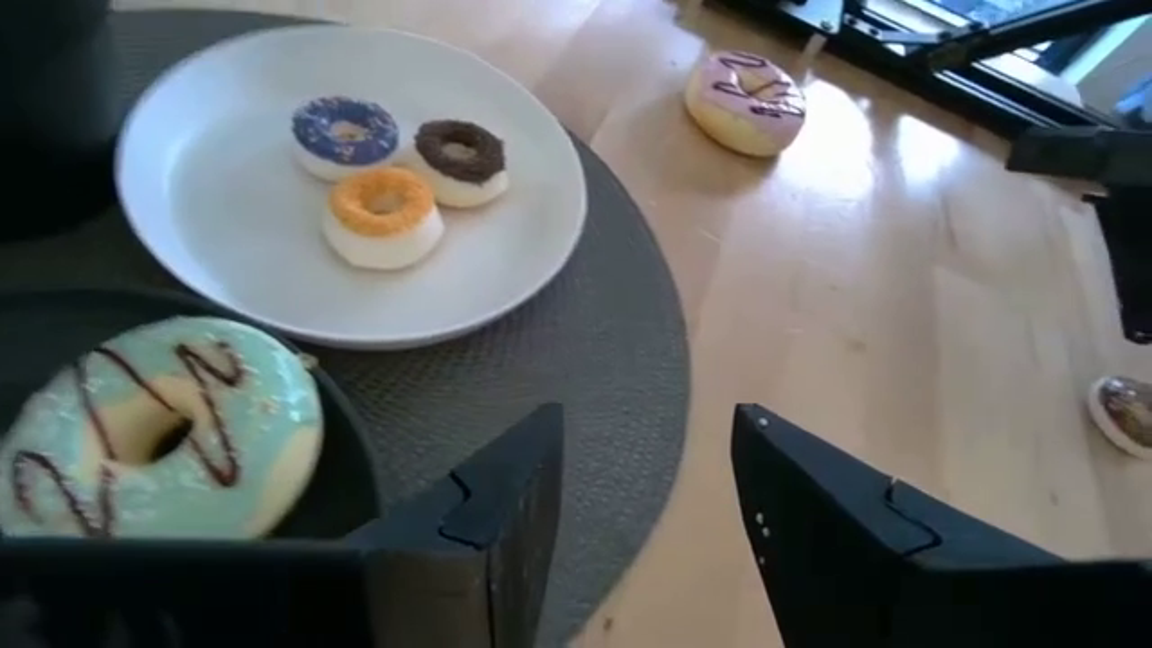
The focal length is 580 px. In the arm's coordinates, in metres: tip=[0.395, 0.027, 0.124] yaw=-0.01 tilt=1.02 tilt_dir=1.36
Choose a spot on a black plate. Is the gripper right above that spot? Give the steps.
Black plate: at (58, 323)
Going straight down, the gripper lands at: (509, 581)
Offset right in the picture ≈ -0.161 m
Offset up in the picture ≈ 0.066 m
Picture right, in the arm's axes = (cos(yaw), sin(yaw)) = (cos(-0.01), sin(-0.01)) = (1.000, -0.010)
Picture up, in the arm's axes = (-sin(yaw), cos(yaw)) = (0.010, 1.000)
Move = offset right × picture right + offset up × picture up = -0.161 × (1.000, -0.010) + 0.066 × (0.010, 1.000) = (-0.160, 0.068) m
New position = tip + move = (0.395, 0.027) + (-0.160, 0.068) = (0.235, 0.095) m
Length of the move = √((-0.160)² + 0.068²) = 0.174 m
Lined up (within 0.02 m)? 0.174 ≥ 0.02, so no
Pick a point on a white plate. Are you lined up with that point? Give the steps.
White plate: at (222, 198)
Going straight down, the gripper lands at: (509, 581)
Offset right in the picture ≈ -0.138 m
Offset up in the picture ≈ 0.145 m
Picture right, in the arm's axes = (cos(yaw), sin(yaw)) = (cos(-0.01), sin(-0.01)) = (1.000, -0.010)
Picture up, in the arm's axes = (-sin(yaw), cos(yaw)) = (0.010, 1.000)
Move = offset right × picture right + offset up × picture up = -0.138 × (1.000, -0.010) + 0.145 × (0.010, 1.000) = (-0.137, 0.146) m
New position = tip + move = (0.395, 0.027) + (-0.137, 0.146) = (0.258, 0.173) m
Length of the move = √((-0.137)² + 0.146²) = 0.200 m
Lined up (within 0.02 m)? 0.200 ≥ 0.02, so no
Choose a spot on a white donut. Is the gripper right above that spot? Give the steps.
White donut: at (742, 96)
Going straight down, the gripper lands at: (509, 581)
Offset right in the picture ≈ 0.125 m
Offset up in the picture ≈ 0.298 m
Picture right, in the arm's axes = (cos(yaw), sin(yaw)) = (cos(-0.01), sin(-0.01)) = (1.000, -0.010)
Picture up, in the arm's axes = (-sin(yaw), cos(yaw)) = (0.010, 1.000)
Move = offset right × picture right + offset up × picture up = 0.125 × (1.000, -0.010) + 0.298 × (0.010, 1.000) = (0.128, 0.297) m
New position = tip + move = (0.395, 0.027) + (0.128, 0.297) = (0.523, 0.324) m
Length of the move = √(0.128² + 0.297²) = 0.323 m
Lined up (within 0.02 m)? 0.323 ≥ 0.02, so no
